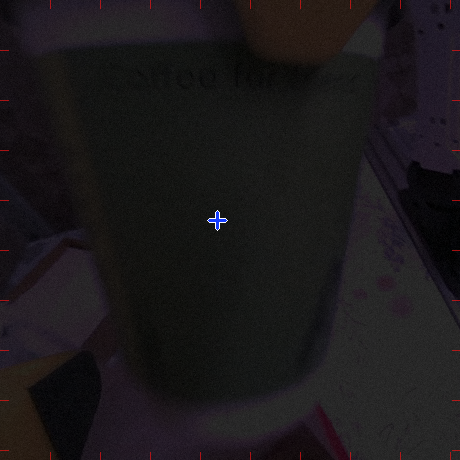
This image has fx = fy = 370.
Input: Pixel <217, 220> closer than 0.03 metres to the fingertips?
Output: No.
